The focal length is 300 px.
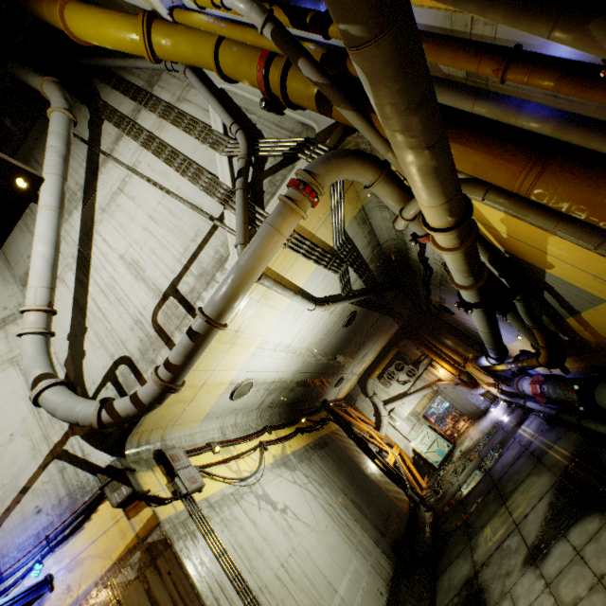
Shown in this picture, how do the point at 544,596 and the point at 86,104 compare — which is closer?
the point at 544,596

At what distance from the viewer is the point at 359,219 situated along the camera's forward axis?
8227 mm

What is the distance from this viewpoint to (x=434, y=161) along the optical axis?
3.08m

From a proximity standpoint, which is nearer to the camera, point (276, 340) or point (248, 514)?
point (248, 514)

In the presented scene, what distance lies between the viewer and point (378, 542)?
31.6ft

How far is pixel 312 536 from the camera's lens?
7.99m

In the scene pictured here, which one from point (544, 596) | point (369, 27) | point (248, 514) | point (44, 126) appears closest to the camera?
point (369, 27)

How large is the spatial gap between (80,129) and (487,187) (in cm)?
1217

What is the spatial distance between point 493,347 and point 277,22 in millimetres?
9114

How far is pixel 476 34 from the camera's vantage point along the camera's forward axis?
3330 mm

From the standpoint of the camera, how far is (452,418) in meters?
26.9

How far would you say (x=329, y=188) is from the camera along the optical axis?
6.43 meters

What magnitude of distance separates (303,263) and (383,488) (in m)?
11.2

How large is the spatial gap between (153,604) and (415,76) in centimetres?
804

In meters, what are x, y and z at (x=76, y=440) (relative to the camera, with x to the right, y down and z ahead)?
(-4.94, 3.00, 6.61)

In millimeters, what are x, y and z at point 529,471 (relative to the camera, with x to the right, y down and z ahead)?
(6292, 4663, 8406)

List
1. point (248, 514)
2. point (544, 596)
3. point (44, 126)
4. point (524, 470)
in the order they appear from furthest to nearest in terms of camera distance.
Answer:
point (44, 126)
point (524, 470)
point (248, 514)
point (544, 596)

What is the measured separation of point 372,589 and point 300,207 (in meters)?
9.49

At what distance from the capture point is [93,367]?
7.25 m

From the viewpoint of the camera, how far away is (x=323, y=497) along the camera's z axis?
9773 millimetres

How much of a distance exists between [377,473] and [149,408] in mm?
12153

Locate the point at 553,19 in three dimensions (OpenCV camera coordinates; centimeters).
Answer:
(169, -192, 205)
